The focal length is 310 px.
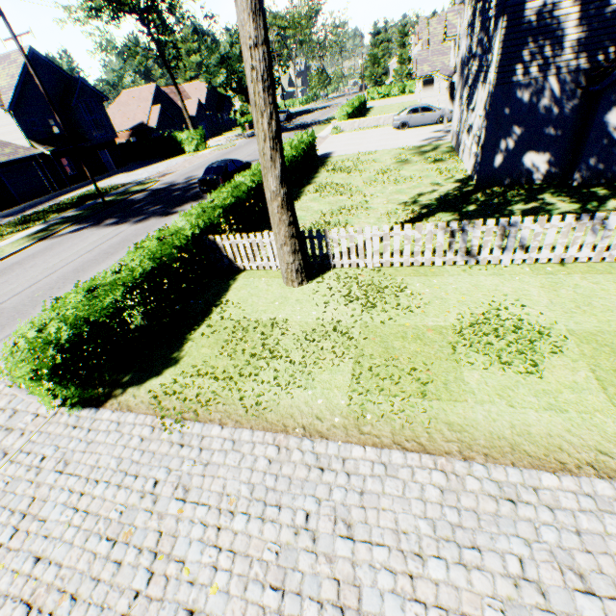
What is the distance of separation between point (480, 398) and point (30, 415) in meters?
8.87

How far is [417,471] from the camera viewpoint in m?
4.40

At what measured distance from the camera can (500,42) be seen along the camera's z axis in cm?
1018

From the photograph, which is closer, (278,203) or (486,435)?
(486,435)

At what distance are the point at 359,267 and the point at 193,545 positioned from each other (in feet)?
24.4

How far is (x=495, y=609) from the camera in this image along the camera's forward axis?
320 cm

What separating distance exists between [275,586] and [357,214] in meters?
11.8

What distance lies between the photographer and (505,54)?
10.3 m

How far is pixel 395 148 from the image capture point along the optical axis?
21.4 metres

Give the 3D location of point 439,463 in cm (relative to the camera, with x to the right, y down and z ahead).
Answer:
(189, 224, 443)

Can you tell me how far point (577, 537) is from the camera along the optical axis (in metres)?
3.55

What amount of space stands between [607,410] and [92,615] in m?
7.48

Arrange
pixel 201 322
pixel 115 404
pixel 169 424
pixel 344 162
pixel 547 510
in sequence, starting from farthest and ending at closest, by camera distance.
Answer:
pixel 344 162 → pixel 201 322 → pixel 115 404 → pixel 169 424 → pixel 547 510

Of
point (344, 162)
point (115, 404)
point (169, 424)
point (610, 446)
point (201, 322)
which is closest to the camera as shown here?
point (610, 446)

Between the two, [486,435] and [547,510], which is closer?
[547,510]

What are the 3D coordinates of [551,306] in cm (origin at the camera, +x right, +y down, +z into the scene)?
(522, -3, 661)

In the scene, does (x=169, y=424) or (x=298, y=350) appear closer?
(x=169, y=424)

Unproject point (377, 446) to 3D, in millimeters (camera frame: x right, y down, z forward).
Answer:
(1084, 2146, 4785)

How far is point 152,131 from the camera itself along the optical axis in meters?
41.5

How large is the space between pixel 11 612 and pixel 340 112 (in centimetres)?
3776

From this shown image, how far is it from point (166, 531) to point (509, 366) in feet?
20.1

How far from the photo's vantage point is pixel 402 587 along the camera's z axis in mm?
3449

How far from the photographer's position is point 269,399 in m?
5.84
